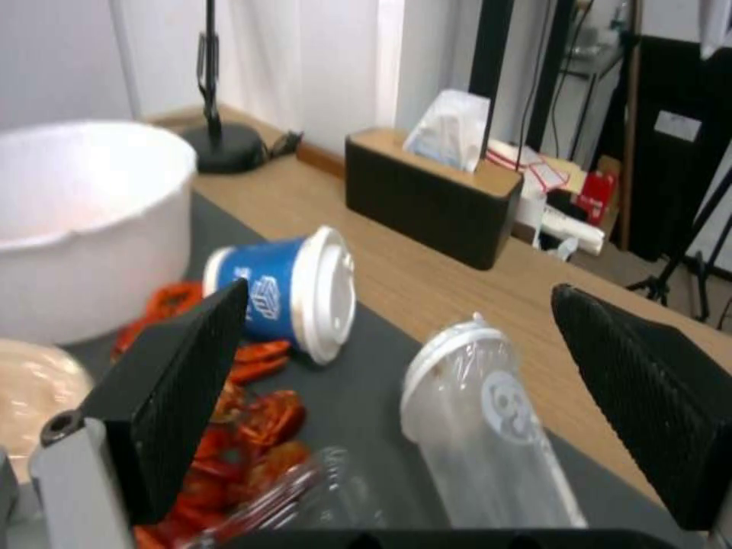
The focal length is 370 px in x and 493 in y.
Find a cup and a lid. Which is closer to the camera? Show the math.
Cup: pixel (469, 416), depth: about 22.4 cm
Lid: pixel (324, 269), depth: about 30.0 cm
Depths: 22.4 < 30.0
Closer: cup
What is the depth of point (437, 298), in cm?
42.0
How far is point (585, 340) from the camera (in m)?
0.104
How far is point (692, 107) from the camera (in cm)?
180.4
